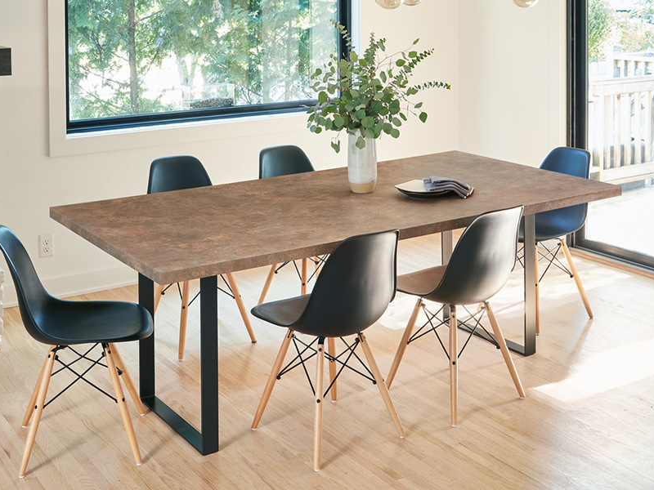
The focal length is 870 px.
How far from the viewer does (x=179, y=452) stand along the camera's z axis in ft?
10.2

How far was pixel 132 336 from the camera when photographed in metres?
2.96

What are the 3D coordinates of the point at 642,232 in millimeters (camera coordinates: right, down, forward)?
(1898, -76, 5183)

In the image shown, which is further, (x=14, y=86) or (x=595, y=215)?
(x=595, y=215)

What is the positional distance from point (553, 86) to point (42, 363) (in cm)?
346

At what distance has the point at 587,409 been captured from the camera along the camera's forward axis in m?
3.38

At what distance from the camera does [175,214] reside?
341 cm

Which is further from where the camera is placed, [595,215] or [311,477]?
[595,215]

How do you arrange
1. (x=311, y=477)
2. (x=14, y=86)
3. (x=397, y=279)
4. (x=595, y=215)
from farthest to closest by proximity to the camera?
1. (x=595, y=215)
2. (x=14, y=86)
3. (x=397, y=279)
4. (x=311, y=477)

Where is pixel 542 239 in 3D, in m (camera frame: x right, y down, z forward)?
(1.04, -0.03, 4.18)

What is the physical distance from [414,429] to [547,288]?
188 cm

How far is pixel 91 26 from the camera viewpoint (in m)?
4.84

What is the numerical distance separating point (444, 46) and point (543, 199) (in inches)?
109

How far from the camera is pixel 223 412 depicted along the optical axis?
3411 millimetres

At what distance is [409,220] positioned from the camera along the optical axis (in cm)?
325

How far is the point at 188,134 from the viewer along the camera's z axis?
512cm

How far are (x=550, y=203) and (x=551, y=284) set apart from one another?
144 centimetres

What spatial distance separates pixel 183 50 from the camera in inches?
204

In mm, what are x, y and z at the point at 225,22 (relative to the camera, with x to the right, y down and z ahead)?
(-622, -1361, 5289)

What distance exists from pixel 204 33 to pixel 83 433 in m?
2.81

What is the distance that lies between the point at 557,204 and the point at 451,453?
1169 mm

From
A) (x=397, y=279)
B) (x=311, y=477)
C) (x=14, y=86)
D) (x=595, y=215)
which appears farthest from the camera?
(x=595, y=215)

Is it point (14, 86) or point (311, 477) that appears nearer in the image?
point (311, 477)
